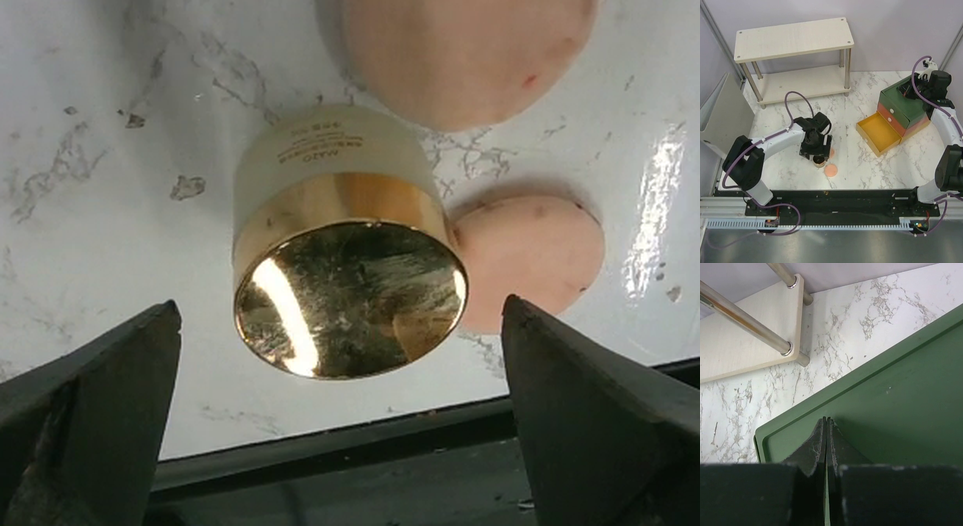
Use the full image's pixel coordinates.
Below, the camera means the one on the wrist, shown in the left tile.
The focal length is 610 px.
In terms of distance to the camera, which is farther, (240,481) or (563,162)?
(240,481)

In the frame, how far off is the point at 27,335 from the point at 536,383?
0.167 metres

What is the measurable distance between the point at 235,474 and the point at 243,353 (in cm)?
9.3

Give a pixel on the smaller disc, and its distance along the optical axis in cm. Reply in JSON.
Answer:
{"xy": [535, 259], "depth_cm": 19.0}

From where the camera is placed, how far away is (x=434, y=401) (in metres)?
0.263

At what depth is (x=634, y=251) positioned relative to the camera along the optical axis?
0.694 feet

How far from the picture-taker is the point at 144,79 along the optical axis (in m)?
0.146

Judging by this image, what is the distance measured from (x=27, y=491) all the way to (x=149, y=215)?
0.107m

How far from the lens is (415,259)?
135mm

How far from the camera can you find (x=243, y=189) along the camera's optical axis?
0.515ft

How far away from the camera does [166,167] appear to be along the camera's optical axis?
165mm

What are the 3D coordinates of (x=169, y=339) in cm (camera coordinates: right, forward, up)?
(-4.1, 14.0, -1.7)

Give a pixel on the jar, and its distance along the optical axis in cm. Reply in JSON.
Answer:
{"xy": [344, 271], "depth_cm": 13.5}

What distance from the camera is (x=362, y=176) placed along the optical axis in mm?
136

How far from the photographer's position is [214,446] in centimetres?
26.8

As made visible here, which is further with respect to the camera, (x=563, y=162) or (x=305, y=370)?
(x=563, y=162)

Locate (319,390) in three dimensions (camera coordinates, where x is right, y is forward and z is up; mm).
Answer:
(-12, 247, -51)

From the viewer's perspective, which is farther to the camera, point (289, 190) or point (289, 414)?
point (289, 414)

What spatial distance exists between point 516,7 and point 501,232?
0.071 meters
